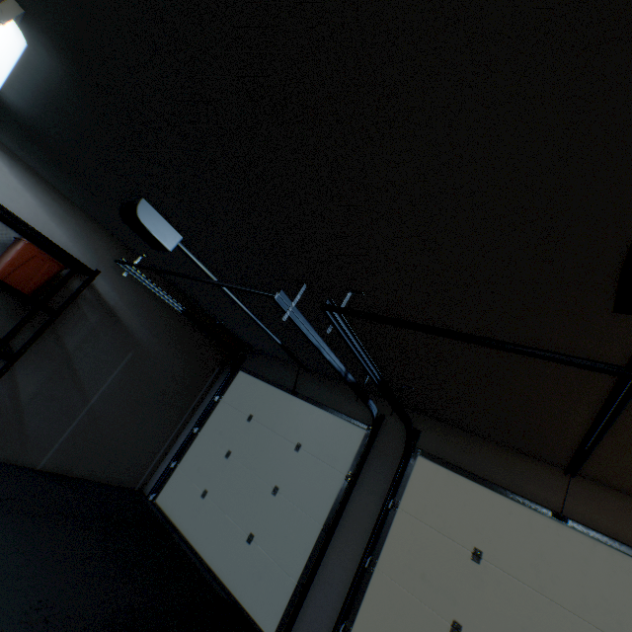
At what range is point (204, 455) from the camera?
4.29 meters

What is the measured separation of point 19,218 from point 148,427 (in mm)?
2914

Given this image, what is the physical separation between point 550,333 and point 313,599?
10.3ft

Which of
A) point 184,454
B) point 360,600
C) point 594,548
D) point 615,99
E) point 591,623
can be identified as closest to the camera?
point 615,99

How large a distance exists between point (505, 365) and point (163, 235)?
8.08ft

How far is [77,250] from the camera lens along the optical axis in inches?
132

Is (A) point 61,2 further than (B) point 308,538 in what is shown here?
No

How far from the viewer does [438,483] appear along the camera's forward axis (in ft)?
9.69

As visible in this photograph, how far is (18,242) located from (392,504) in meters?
4.10

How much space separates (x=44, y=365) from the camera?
3316mm

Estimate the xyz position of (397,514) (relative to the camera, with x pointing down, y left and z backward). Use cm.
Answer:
(186, -76, -295)

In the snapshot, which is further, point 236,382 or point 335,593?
point 236,382

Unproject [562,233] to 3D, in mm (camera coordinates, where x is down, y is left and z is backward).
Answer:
(-246, -736, -944)

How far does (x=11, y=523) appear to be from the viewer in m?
2.48

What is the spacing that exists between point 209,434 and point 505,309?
423 centimetres

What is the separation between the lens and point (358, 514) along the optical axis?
3.11 m

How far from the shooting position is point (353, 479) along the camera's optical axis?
3242 mm

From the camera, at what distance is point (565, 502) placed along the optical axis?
253 cm

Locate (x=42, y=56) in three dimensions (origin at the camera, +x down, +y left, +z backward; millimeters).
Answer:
(-1210, 1275, -1476)

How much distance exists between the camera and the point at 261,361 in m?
4.87

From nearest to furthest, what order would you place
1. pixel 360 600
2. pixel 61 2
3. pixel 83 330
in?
pixel 61 2 → pixel 360 600 → pixel 83 330

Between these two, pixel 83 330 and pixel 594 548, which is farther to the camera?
pixel 83 330

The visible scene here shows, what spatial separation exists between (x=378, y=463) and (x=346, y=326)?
6.88 feet
